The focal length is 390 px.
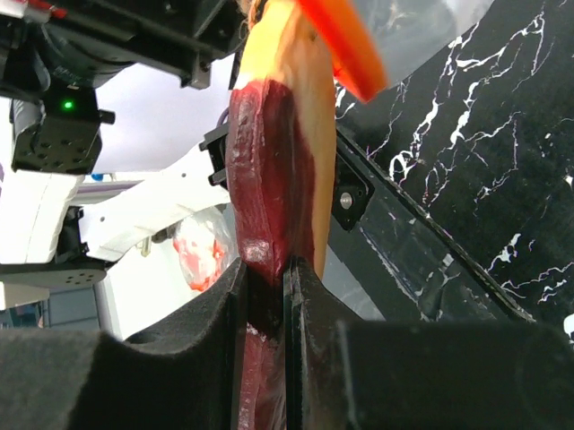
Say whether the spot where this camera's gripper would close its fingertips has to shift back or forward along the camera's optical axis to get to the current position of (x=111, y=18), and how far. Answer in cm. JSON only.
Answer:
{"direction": "forward", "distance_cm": 2.7}

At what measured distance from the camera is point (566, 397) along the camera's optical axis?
30 millimetres

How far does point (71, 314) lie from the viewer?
213.8cm

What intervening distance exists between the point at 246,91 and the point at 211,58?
0.122m

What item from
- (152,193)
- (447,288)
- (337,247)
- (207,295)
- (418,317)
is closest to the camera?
(207,295)

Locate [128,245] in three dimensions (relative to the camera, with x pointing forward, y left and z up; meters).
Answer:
(0.486, 0.198, -0.039)

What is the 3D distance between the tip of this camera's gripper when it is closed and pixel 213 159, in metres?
0.299

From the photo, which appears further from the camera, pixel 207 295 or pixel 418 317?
pixel 418 317

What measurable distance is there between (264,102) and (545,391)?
0.088 m

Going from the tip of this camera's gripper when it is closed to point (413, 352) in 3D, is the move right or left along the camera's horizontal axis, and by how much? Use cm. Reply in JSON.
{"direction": "right", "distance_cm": 1.8}

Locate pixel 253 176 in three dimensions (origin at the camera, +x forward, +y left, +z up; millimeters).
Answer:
(108, 9, 11)

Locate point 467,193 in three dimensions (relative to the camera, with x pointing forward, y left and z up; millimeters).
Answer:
(330, -154, 19)

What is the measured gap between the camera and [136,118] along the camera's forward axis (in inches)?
27.22

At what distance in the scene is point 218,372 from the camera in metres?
0.069

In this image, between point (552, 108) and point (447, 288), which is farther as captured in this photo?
point (447, 288)

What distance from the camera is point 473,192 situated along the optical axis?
32.6cm

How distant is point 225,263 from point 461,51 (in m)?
0.616

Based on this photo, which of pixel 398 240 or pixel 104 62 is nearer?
pixel 104 62

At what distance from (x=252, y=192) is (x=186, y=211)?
1.195 feet

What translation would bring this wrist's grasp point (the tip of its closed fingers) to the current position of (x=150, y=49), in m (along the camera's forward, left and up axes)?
(0.047, 0.061, 0.102)

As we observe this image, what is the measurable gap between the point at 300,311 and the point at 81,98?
0.257 meters

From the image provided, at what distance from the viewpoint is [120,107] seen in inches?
26.13

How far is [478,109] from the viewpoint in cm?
31.6

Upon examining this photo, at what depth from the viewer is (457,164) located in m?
0.336

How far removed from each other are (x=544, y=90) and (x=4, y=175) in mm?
425

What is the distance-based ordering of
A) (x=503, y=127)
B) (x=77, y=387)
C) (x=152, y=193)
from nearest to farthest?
1. (x=77, y=387)
2. (x=503, y=127)
3. (x=152, y=193)

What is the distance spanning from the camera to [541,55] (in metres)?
0.271
